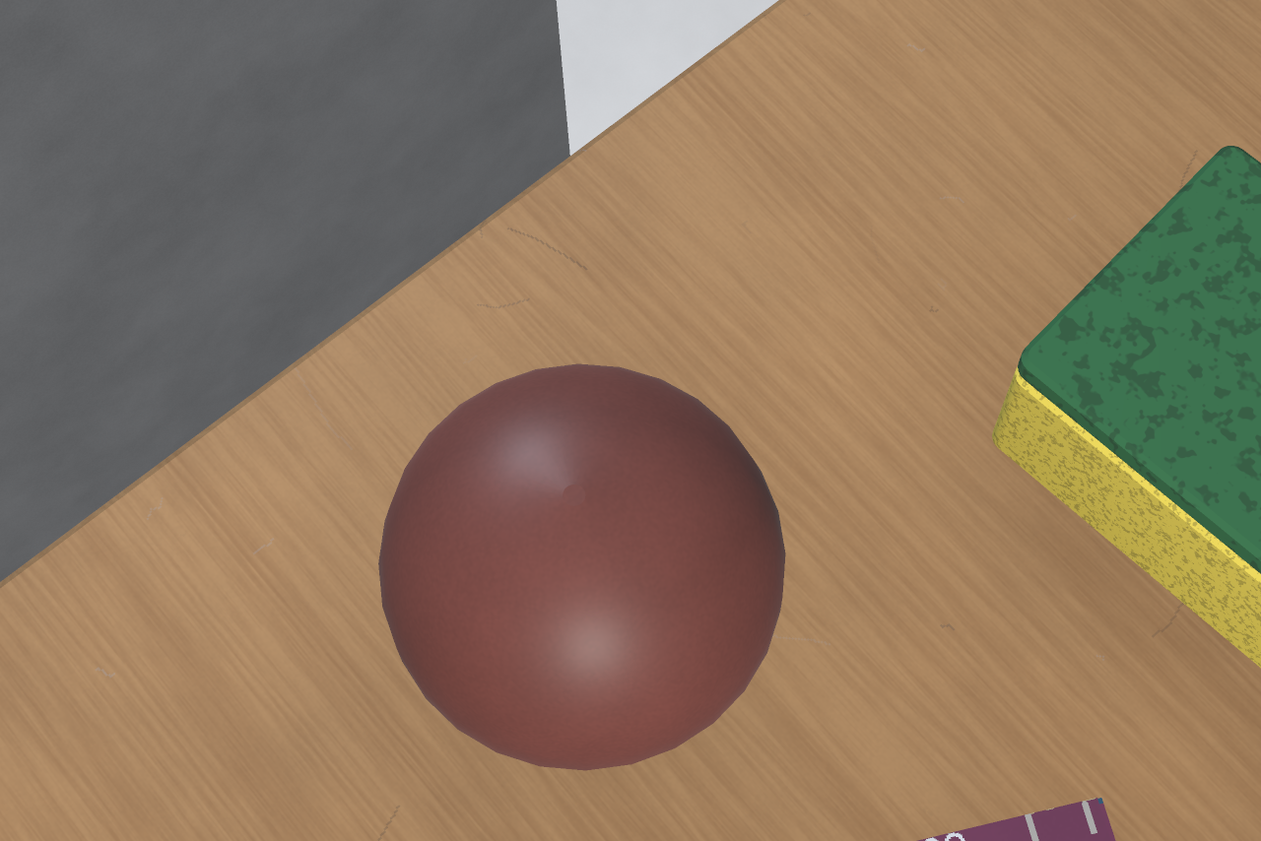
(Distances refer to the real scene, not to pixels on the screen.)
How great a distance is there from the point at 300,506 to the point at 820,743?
0.104m

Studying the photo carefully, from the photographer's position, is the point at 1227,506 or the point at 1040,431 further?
the point at 1040,431

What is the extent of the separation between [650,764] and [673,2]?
917mm

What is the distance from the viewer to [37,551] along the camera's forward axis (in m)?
0.901

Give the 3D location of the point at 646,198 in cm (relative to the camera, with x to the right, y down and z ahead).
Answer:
(0.3, -4.3, 41.3)

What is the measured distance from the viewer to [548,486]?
0.319m

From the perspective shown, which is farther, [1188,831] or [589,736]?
[1188,831]

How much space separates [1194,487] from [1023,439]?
0.039 m

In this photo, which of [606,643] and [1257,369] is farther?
[1257,369]

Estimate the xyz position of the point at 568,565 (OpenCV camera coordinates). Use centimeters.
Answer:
(-0.9, 2.2, 31.6)

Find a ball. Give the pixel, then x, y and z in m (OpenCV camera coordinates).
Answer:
(582, 567), at (-0.007, 0.022, 0.316)

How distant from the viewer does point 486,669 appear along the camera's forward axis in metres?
0.322

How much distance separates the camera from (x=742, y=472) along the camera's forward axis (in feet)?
1.098

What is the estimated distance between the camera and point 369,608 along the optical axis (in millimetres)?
382

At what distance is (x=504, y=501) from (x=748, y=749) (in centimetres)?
7.9

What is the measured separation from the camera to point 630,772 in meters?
0.369

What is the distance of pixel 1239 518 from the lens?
345 mm

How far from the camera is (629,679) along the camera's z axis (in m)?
0.320
